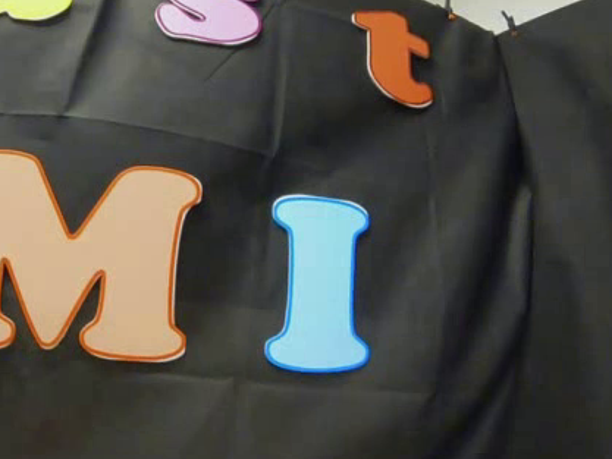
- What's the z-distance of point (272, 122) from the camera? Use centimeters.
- 71.5 cm
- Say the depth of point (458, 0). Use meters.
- 1.577 m
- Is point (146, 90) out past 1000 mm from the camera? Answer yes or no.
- no
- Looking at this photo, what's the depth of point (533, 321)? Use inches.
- 34.5 in
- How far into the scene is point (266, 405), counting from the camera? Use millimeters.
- 598 mm
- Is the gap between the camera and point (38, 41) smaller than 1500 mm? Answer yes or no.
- yes
